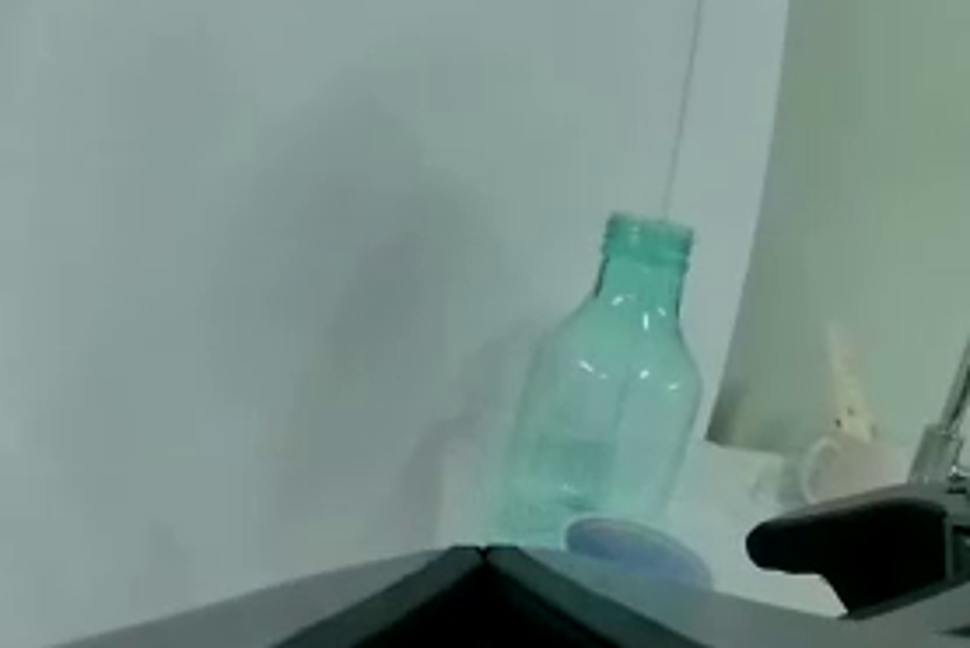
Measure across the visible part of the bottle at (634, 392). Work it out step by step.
Actual span ≈ 12.2 cm
Endpoints: (532, 367), (696, 407)
Apparent span = √((696 - 532)² + (407 - 367)²) = 169 px
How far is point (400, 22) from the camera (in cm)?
46.8
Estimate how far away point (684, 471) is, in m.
0.470
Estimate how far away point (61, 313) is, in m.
0.488
